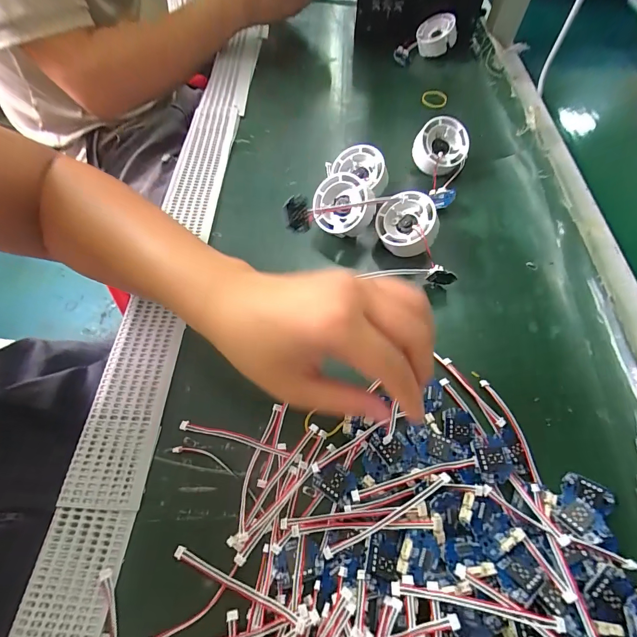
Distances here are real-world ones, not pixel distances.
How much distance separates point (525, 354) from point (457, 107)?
0.362m

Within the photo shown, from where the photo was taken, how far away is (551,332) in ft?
0.991

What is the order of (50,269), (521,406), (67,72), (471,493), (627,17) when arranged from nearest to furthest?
(471,493), (521,406), (67,72), (627,17), (50,269)

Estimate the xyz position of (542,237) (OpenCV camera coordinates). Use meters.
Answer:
(0.216, -0.078, 0.351)

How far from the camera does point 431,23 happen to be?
56.3 centimetres

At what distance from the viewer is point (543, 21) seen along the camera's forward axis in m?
0.523

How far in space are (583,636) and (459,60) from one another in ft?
2.233

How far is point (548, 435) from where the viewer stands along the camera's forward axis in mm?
261

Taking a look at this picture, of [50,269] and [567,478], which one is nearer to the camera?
[567,478]

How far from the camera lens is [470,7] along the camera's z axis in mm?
554

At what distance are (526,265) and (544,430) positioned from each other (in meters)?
0.155

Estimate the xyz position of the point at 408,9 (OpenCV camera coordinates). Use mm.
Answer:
(134, -459, 542)

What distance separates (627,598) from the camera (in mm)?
204

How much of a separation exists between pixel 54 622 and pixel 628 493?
1.180ft

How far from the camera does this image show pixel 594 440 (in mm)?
257

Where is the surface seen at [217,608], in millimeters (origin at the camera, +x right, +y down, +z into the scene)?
(-58, 168, 211)

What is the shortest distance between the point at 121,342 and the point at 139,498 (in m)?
0.111

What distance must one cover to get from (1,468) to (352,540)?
289 mm

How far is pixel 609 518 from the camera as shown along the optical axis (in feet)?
0.755

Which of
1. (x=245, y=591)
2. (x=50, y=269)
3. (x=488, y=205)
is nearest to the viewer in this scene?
(x=245, y=591)

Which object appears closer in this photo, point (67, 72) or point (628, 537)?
point (628, 537)

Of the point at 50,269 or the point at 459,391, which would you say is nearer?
the point at 459,391

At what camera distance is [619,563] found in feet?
0.701
